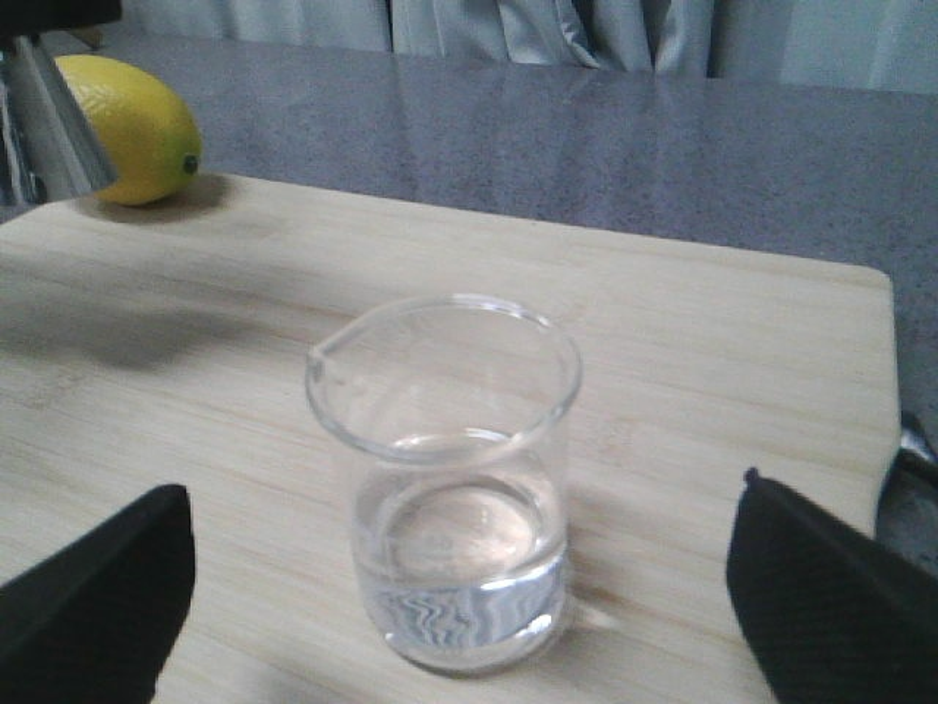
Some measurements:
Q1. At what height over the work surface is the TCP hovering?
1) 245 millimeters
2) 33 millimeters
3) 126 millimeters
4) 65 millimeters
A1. 4)

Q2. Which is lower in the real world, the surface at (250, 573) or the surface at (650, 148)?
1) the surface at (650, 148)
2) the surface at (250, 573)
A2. 1)

